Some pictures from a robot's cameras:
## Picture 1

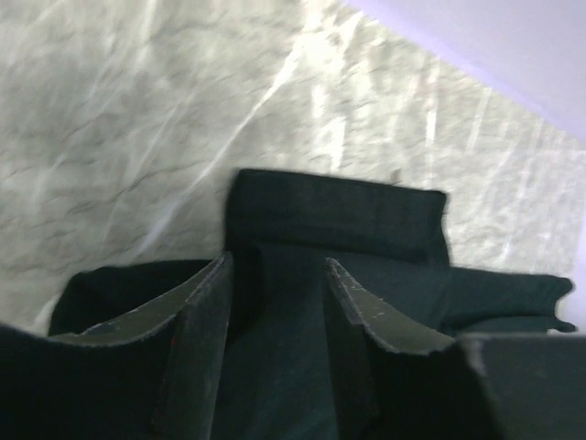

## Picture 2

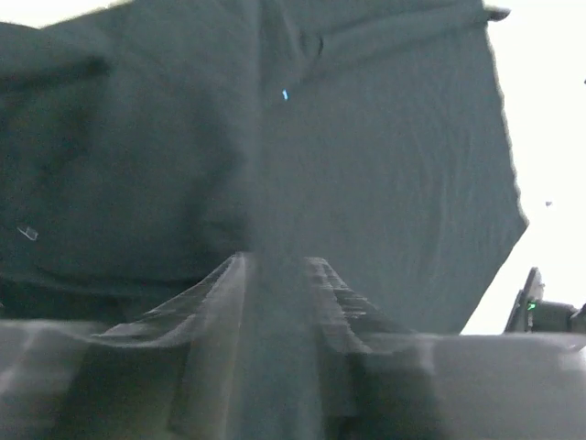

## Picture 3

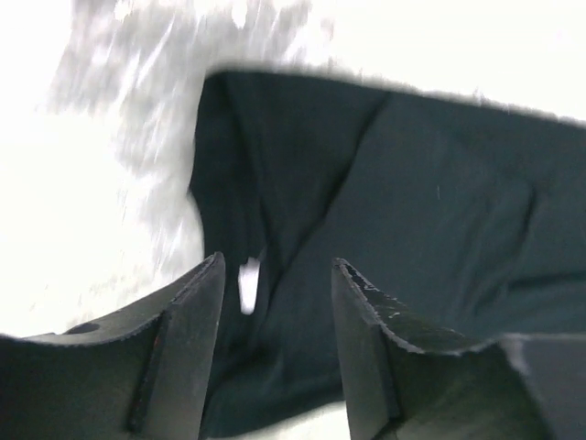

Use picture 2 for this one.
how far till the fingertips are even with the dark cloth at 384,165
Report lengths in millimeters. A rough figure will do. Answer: roughly 180 mm
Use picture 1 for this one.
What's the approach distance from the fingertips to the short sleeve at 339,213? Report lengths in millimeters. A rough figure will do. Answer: roughly 55 mm
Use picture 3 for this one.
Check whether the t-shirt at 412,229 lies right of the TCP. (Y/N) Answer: Y
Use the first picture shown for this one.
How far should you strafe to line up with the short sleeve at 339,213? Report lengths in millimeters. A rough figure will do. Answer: right by 33 mm
